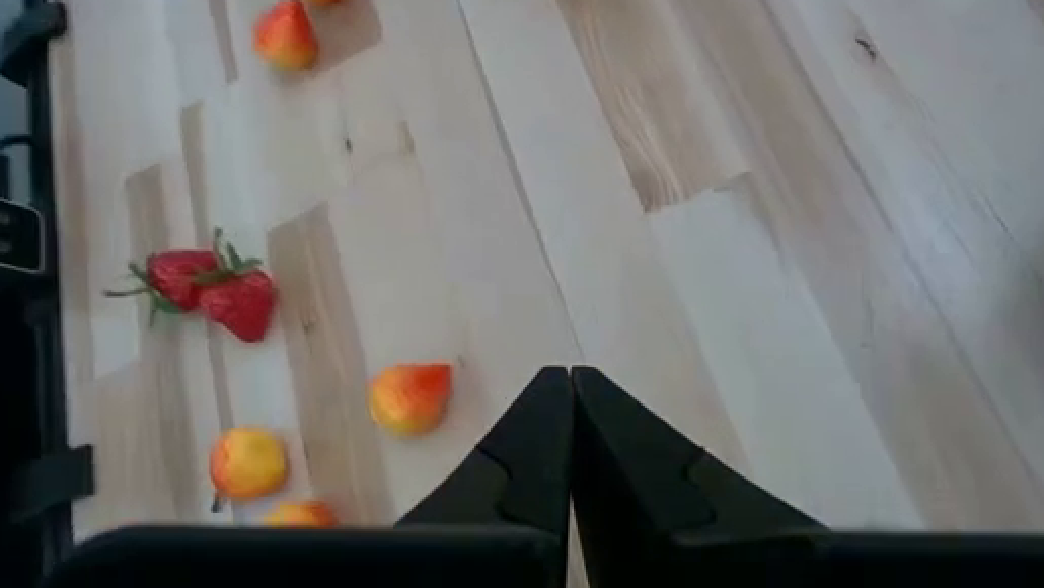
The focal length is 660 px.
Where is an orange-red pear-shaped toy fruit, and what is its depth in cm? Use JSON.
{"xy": [248, 457], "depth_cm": 27.8}
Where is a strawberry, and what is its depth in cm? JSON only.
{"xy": [238, 290], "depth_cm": 30.2}
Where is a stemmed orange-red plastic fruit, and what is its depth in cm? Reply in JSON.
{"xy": [284, 31], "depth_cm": 33.6}
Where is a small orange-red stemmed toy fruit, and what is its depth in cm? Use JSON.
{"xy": [410, 392], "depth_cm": 25.9}
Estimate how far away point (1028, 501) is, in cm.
20.4
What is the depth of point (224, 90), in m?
0.372
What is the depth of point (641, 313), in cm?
26.0
